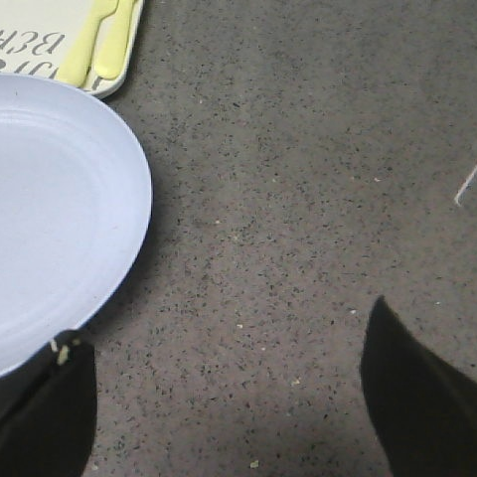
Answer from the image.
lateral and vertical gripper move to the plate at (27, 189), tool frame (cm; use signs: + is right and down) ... -13.2, 2.2
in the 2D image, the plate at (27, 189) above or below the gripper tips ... above
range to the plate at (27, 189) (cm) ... 33.4
